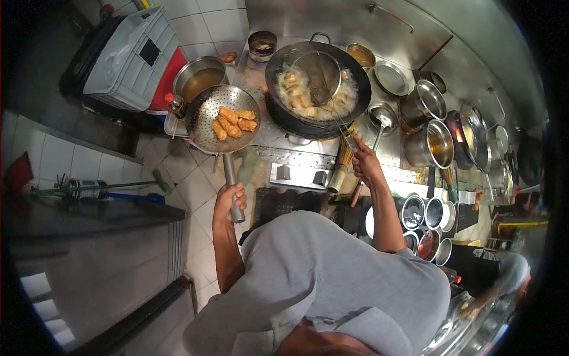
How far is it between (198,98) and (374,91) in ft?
2.824

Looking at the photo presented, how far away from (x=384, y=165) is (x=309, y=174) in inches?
15.63

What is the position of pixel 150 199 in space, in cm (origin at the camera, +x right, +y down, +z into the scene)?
(-113.9, 27.1, 133.3)

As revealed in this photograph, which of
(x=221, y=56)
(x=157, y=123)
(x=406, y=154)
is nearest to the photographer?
(x=406, y=154)

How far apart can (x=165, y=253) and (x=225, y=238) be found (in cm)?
88.3

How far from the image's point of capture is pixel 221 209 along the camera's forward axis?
1.495 ft

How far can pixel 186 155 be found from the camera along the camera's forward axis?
1.445 metres

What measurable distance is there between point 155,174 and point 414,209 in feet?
6.211

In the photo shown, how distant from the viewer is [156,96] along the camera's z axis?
3.061ft

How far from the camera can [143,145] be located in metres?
1.414

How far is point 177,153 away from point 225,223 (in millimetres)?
1267

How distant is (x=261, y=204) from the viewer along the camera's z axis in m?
1.418

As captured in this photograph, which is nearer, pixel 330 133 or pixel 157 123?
pixel 330 133

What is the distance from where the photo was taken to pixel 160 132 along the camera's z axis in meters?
1.436

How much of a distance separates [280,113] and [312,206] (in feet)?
2.886

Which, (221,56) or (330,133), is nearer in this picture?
(330,133)

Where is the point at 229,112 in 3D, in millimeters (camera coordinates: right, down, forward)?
(-163, -193, 591)

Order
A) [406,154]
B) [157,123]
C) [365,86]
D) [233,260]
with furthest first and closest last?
[157,123] → [406,154] → [365,86] → [233,260]

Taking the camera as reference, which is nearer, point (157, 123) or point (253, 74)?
point (253, 74)

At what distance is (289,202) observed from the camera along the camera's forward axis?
4.630 ft

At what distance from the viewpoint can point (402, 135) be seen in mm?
782

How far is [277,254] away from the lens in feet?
1.078

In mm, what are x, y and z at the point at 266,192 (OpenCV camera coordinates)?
(-77, 187, 1428)
